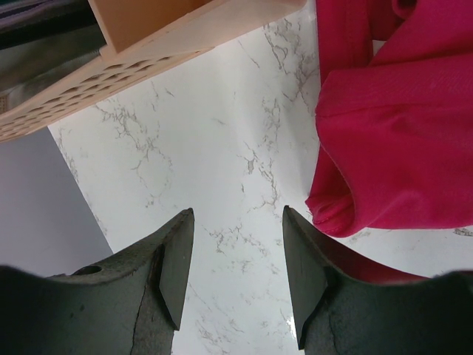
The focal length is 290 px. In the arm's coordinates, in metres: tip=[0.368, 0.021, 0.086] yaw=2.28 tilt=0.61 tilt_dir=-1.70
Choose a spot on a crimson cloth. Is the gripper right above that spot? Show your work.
Crimson cloth: at (395, 110)
Where the gripper would land: (281, 165)
Error right in the picture ≈ 0.065 m
Error up in the picture ≈ 0.050 m
Picture right, in the arm's axes = (cos(yaw), sin(yaw)) = (cos(2.28), sin(2.28)) = (-0.651, 0.759)
Picture up, in the arm's axes = (-sin(yaw), cos(yaw)) = (-0.759, -0.651)
Move = error right × picture right + error up × picture up = 0.065 × (-0.651, 0.759) + 0.050 × (-0.759, -0.651) = (-0.080, 0.017) m
Target = tip + move = (0.368, 0.021) + (-0.080, 0.017) = (0.288, 0.038) m
Distance to move = √((-0.080)² + 0.017²) = 0.082 m
Lined up (within 0.02 m)? 0.082 ≥ 0.02, so no
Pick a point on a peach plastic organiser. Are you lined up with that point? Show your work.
Peach plastic organiser: at (151, 36)
Where the gripper would land: (281, 165)
Error right in the picture ≈ -0.025 m
Error up in the picture ≈ 0.083 m
Picture right, in the arm's axes = (cos(yaw), sin(yaw)) = (cos(2.28), sin(2.28)) = (-0.651, 0.759)
Picture up, in the arm's axes = (-sin(yaw), cos(yaw)) = (-0.759, -0.651)
Move = error right × picture right + error up × picture up = -0.025 × (-0.651, 0.759) + 0.083 × (-0.759, -0.651) = (-0.047, -0.073) m
Target = tip + move = (0.368, 0.021) + (-0.047, -0.073) = (0.321, -0.052) m
Distance to move = √((-0.047)² + (-0.073)²) = 0.087 m
Lined up (within 0.02 m)? 0.087 ≥ 0.02, so no
